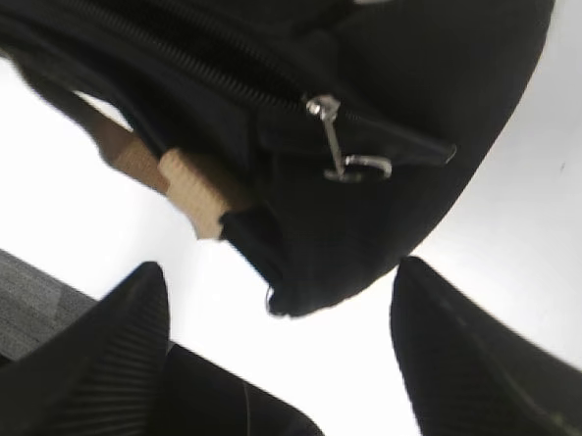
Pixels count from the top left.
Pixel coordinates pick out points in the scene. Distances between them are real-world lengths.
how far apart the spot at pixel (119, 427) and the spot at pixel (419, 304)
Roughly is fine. approximately 6 centimetres
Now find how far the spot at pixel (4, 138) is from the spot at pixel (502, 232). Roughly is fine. approximately 43 centimetres
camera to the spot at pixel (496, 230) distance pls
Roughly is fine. approximately 29 centimetres
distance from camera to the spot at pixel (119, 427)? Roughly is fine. approximately 9 centimetres
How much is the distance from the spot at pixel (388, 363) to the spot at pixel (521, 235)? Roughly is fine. approximately 12 centimetres
